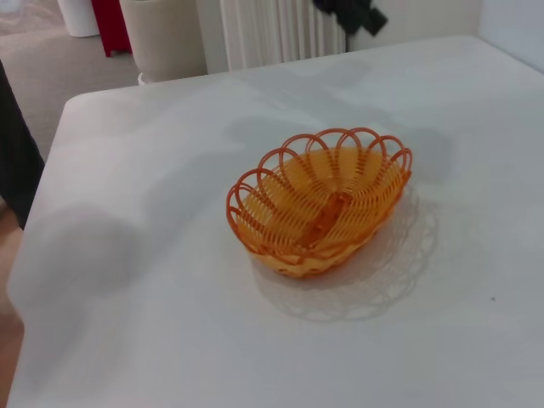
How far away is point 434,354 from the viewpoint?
0.314 meters

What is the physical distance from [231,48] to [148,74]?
424 millimetres

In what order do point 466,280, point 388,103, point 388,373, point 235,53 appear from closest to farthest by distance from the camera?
point 388,373
point 466,280
point 388,103
point 235,53

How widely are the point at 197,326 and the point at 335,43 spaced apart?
119.6 centimetres

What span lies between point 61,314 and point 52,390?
0.066 m

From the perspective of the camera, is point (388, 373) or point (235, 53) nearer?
point (388, 373)

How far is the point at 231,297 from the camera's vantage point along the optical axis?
14.57 inches

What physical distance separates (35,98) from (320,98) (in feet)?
7.412

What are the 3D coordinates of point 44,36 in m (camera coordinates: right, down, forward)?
(-1.519, -1.099, 3.393)

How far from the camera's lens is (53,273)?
411 millimetres

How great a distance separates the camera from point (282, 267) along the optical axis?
36.2cm

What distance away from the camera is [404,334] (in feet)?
1.077

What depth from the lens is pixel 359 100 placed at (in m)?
0.624

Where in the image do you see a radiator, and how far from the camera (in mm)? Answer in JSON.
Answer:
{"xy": [272, 29], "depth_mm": 1421}

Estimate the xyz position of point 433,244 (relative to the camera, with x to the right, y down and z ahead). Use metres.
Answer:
(0.120, 0.030, 0.396)

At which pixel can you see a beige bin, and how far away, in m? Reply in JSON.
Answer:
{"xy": [162, 35], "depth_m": 1.657}

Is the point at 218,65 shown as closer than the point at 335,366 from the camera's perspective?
No

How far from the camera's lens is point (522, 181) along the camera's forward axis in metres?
0.453

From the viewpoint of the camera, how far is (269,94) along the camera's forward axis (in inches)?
26.21
